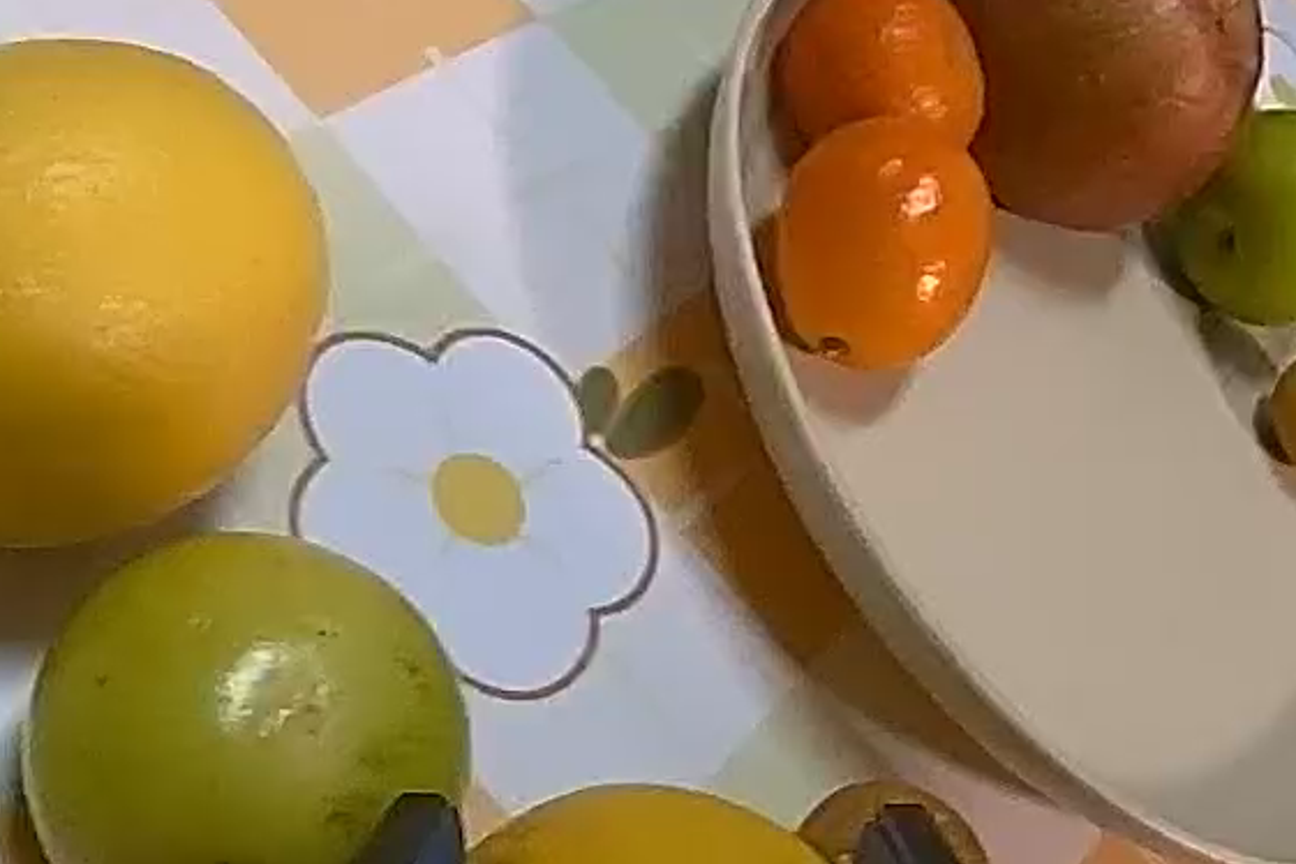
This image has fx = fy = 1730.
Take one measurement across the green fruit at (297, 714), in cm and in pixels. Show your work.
True span ≈ 4.6 cm
Opposite edges: (19, 742), (465, 698)
Span in the image = √((465 − 19)² + (742 − 698)²) = 448 px
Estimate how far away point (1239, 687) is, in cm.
30.6
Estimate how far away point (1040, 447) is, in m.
0.305
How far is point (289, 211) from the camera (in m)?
0.188
